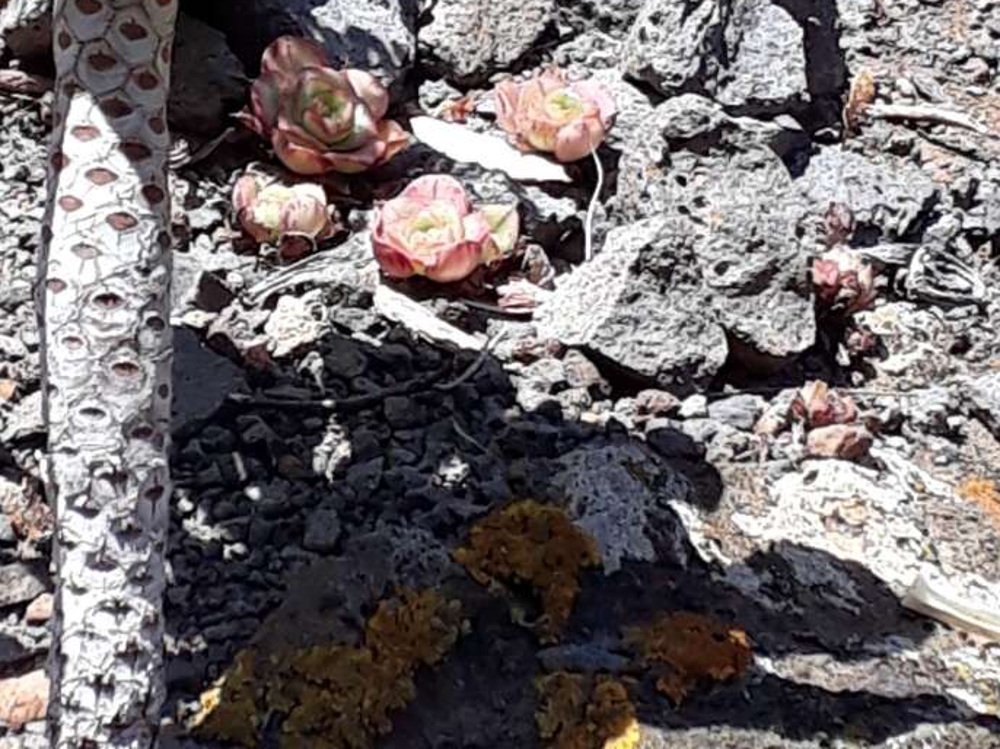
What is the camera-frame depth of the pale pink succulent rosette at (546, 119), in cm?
63.4
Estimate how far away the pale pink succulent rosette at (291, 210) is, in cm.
61.4
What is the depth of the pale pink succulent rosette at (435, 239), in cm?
59.9
